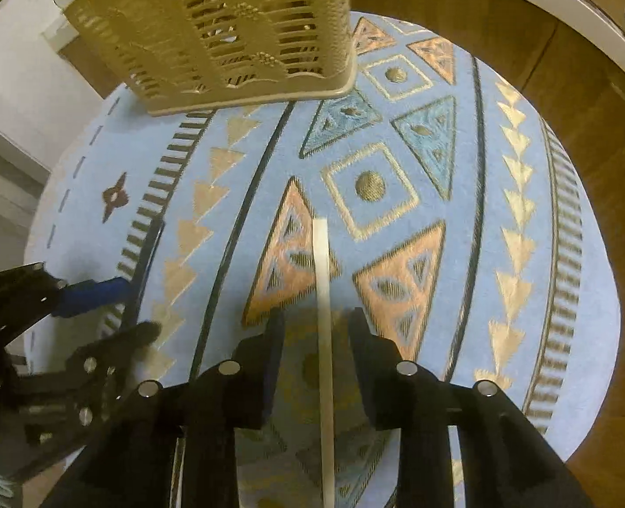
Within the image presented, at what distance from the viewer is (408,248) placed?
135 millimetres

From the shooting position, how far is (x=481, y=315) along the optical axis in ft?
0.40

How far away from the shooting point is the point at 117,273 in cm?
15.8

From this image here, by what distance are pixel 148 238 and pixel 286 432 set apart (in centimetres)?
14.8

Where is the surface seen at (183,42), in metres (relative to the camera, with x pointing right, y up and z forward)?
(-0.081, 0.130, 0.114)

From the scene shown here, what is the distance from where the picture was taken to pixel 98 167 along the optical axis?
0.628 ft

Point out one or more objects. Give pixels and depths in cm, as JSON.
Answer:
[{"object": "thin white utensil", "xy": [324, 318], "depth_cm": 13.3}]

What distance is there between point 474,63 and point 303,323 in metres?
0.25

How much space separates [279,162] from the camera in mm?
157

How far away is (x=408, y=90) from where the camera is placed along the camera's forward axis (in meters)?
0.16

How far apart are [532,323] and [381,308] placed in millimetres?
94

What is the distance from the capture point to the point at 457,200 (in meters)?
0.14

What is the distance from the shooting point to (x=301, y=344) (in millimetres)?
131

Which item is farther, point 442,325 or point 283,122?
point 283,122

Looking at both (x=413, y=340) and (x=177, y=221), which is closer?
(x=413, y=340)

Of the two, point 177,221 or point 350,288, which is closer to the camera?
point 350,288

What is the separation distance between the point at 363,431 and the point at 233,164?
0.17 meters

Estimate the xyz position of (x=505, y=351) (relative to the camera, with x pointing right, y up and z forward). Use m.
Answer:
(0.105, -0.053, 0.114)
